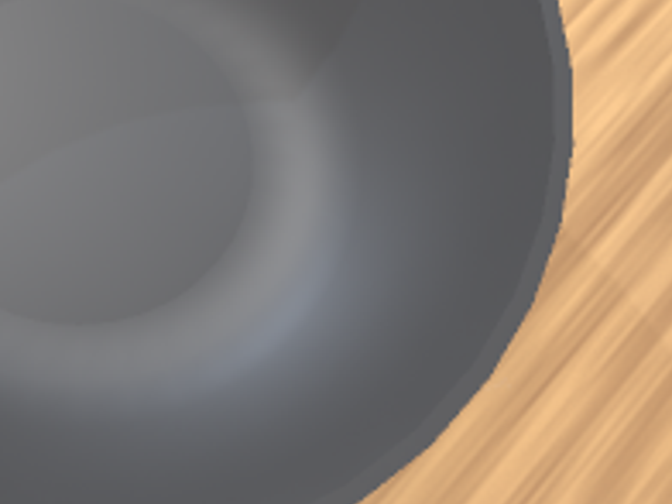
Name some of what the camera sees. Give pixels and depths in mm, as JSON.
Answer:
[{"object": "bowl", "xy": [15, 149], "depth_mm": 177}]

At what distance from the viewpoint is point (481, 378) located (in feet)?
0.465

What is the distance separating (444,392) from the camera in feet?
0.463

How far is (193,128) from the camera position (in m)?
0.185

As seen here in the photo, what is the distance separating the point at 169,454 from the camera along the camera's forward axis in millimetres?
153
